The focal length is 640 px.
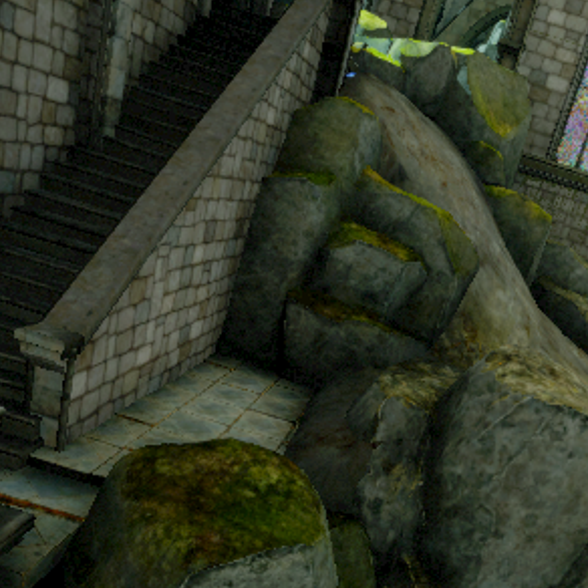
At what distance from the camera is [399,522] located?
7.95 m

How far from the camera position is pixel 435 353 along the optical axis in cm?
1308

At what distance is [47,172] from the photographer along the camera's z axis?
428 inches

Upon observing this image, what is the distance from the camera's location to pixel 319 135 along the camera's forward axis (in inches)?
530

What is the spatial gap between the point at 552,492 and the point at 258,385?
572 cm

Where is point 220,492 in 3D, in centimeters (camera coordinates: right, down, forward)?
(-72, 200, 639)

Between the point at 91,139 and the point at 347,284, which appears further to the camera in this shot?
the point at 347,284

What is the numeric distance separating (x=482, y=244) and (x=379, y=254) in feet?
11.4

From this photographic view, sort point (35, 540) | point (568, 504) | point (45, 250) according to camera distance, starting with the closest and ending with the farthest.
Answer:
point (35, 540)
point (568, 504)
point (45, 250)

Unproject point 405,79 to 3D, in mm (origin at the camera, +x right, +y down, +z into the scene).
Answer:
(2944, -5187, 17202)

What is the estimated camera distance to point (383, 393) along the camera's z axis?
887 cm

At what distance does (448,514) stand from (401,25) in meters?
17.7

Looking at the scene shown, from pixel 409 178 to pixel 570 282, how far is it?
25.5 ft

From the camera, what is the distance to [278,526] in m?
5.97

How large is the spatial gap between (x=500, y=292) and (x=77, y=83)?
29.1 feet

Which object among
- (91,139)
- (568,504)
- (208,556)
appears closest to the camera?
(208,556)

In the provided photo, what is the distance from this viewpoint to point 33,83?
1015cm

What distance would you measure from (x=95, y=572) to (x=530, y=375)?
546cm

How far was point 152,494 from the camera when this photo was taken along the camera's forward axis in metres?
6.28

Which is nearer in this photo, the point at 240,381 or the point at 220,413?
the point at 220,413

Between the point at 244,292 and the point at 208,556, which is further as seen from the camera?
the point at 244,292

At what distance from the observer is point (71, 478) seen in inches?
296

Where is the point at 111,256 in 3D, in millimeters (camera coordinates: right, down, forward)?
(-2125, -349, 8560)
